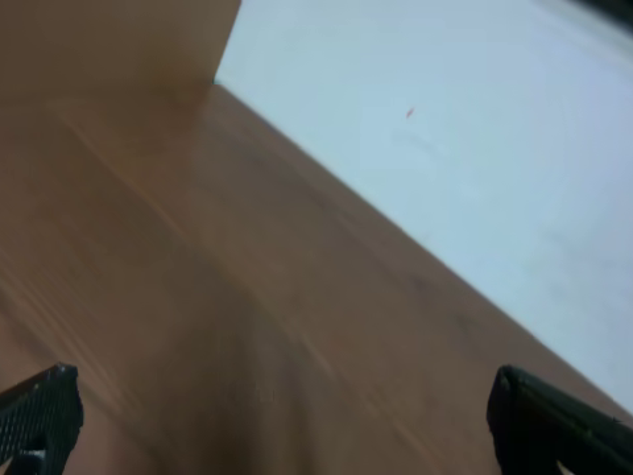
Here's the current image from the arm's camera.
I need to know if the point at x=278, y=322 is closer than 26 centimeters to the camera.
Nope
I want to know how far the point at x=259, y=165 is from the camera.
Approximately 67.0 centimeters.
Give the depth of the point at x=607, y=447 relative to the camera.
6.5 centimeters or so.
Depth reading at the tan panel at x=25, y=46?
The camera is 47.6 centimeters from the tan panel at x=25, y=46.
The point at x=371, y=325 and the point at x=249, y=425: which of them is farther from the lens?
I think the point at x=371, y=325.
Identify the one closer to the camera: the point at x=140, y=189 or the point at x=460, y=260.
Going with the point at x=140, y=189.
